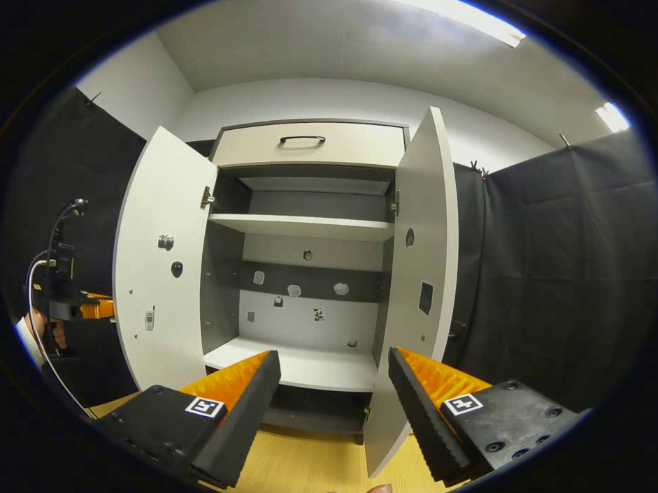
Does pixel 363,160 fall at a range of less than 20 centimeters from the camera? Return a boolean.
false
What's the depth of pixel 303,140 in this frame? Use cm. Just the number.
51.4
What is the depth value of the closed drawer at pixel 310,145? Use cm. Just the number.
51.1
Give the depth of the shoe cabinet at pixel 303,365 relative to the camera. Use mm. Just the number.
559
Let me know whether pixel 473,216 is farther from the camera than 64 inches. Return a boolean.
false
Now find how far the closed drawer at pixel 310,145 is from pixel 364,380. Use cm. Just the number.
69.8
